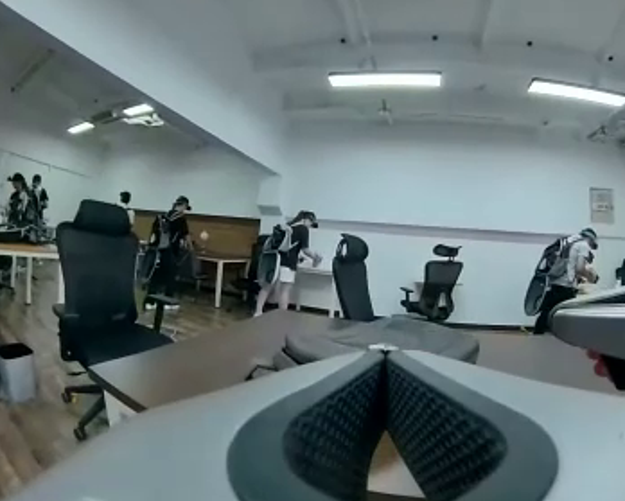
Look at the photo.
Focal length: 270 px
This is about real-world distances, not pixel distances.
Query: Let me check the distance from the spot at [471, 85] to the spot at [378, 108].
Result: 131.7 centimeters
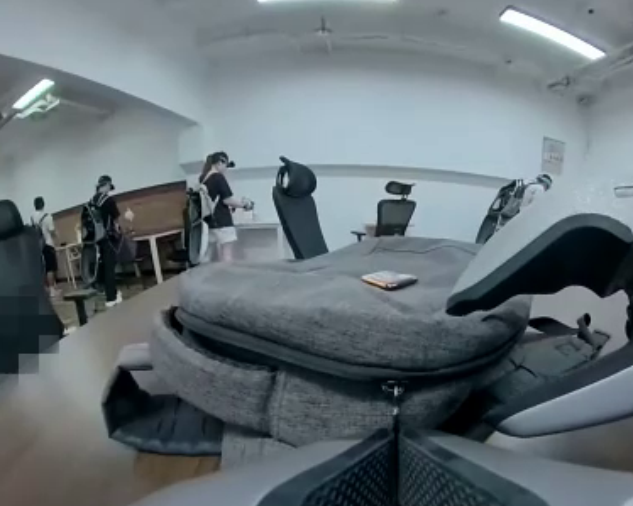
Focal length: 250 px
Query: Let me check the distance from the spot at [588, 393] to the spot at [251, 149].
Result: 388.5 centimeters
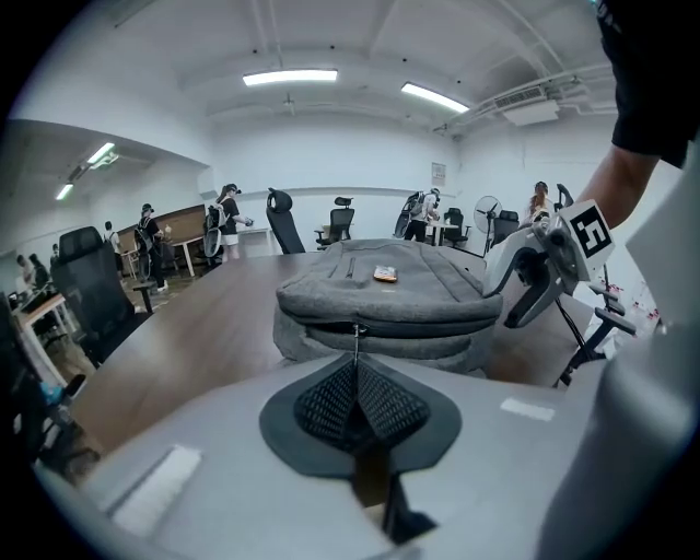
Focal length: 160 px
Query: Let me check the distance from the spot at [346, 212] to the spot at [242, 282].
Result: 243.6 centimeters
